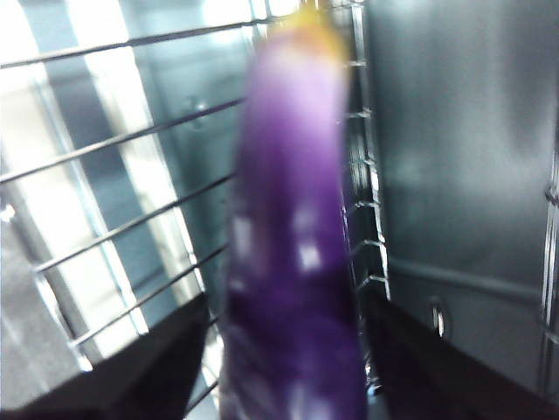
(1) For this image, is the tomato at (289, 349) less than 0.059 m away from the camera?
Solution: not in this picture
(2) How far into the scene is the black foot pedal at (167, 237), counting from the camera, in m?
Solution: not in frame
